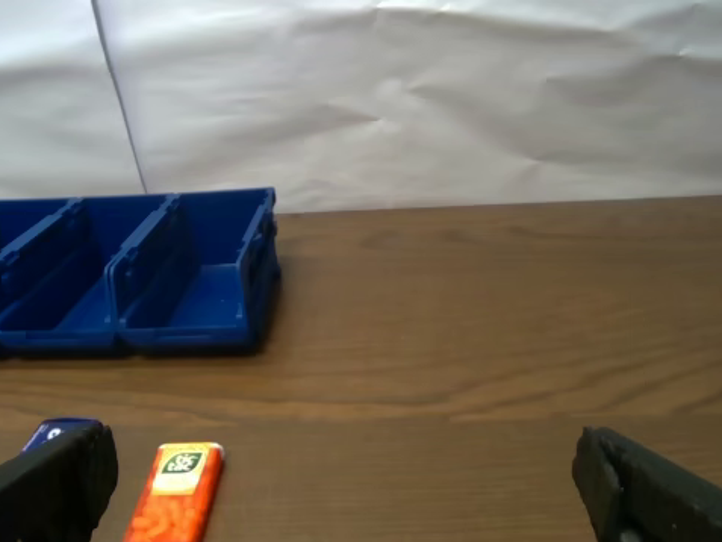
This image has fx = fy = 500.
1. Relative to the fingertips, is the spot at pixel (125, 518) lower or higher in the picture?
Lower.
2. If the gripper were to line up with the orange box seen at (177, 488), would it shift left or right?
Left.
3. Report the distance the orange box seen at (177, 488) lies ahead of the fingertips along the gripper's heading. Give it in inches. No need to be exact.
4 inches.
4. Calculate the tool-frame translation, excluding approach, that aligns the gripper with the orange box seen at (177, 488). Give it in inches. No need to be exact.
Left by 4 inches and down by 6 inches.
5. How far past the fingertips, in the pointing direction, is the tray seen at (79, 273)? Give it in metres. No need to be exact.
0.33 metres.
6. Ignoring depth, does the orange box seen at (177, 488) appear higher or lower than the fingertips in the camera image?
Lower.
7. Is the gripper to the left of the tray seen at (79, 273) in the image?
No.
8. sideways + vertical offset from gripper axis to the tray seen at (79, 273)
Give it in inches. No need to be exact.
Left by 10 inches and down by 6 inches.
